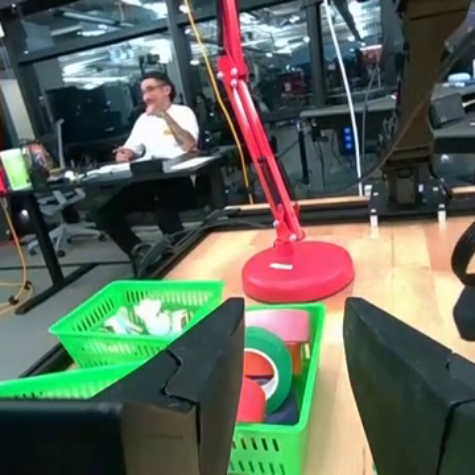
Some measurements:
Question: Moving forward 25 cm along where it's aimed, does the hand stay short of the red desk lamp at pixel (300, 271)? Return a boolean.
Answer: True

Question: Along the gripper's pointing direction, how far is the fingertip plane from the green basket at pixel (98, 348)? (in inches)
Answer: 10.3

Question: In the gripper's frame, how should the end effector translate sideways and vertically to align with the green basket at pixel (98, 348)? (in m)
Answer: 0.164 left, then 0.188 down

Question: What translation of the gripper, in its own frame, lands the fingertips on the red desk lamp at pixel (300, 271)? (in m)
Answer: 0.048 right, then 0.165 down, then 0.400 forward

